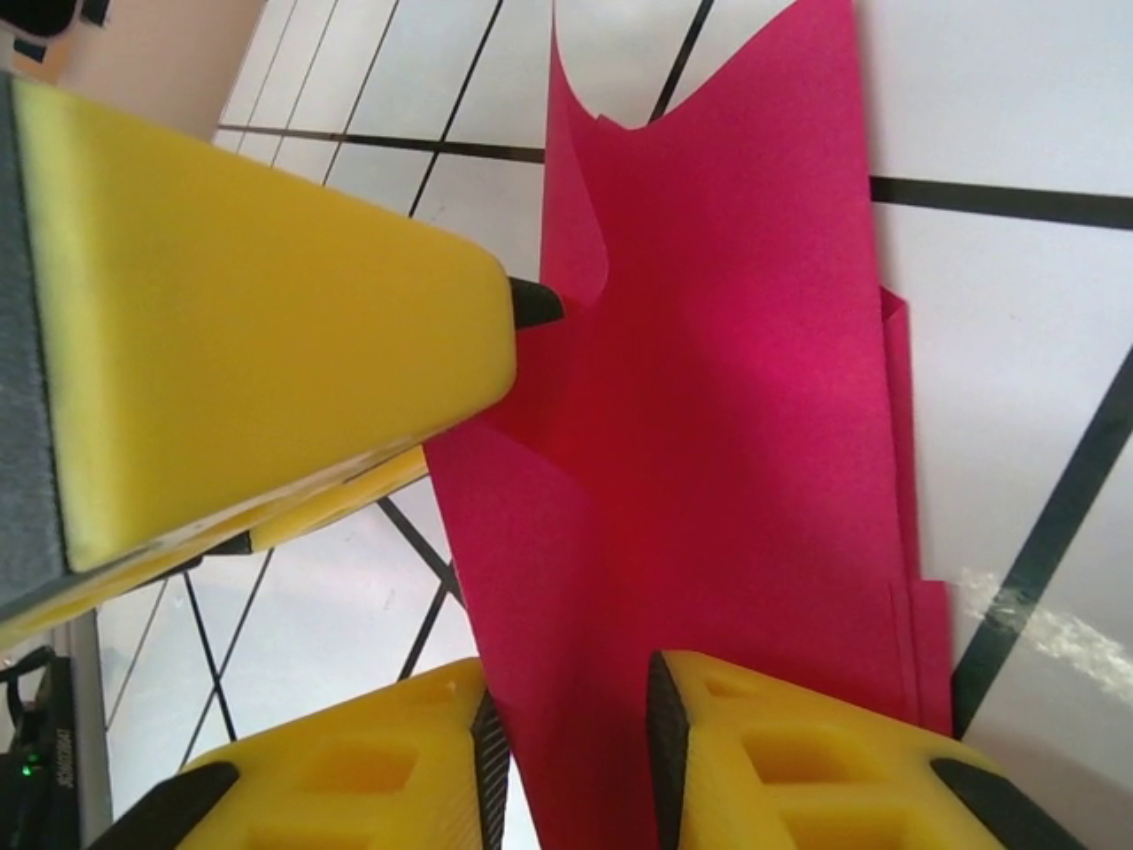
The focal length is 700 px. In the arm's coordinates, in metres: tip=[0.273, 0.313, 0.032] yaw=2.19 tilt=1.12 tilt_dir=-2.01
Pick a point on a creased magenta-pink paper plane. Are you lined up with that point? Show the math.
Creased magenta-pink paper plane: at (685, 479)
Going straight down, the gripper lands at: (581, 690)
Error right in the image ~ 0.008 m
Error up in the image ~ 0.032 m
Image right, in the arm's axes = (cos(yaw), sin(yaw)) = (cos(2.19), sin(2.19)) = (-0.580, 0.814)
Image up, in the arm's axes = (-sin(yaw), cos(yaw)) = (-0.814, -0.580)
Move = error right * image right + error up * image up = 0.008 * (-0.580, 0.814) + 0.032 * (-0.814, -0.580) = (-0.031, -0.012) m
Goal = tip + move = (0.273, 0.313) + (-0.031, -0.012) = (0.242, 0.301) m
Distance to move = sqrt((-0.031)**2 + (-0.012)**2) = 0.033 m
Lined up (within 0.02 m)? 0.033 >= 0.02, so no
